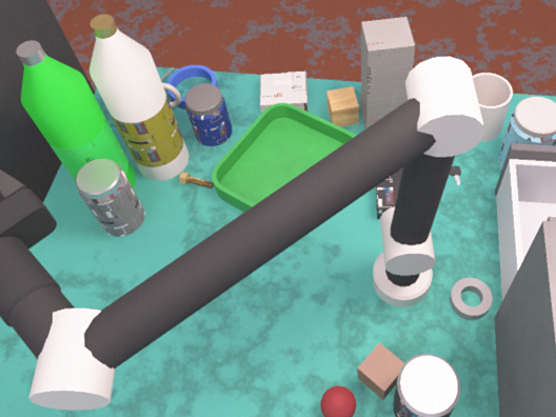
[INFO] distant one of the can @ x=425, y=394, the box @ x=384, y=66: The box.
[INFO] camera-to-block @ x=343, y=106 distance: 103.2 centimetres.
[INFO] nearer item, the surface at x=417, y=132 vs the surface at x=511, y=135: The surface at x=417, y=132.
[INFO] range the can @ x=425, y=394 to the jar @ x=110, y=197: 51.5 centimetres.
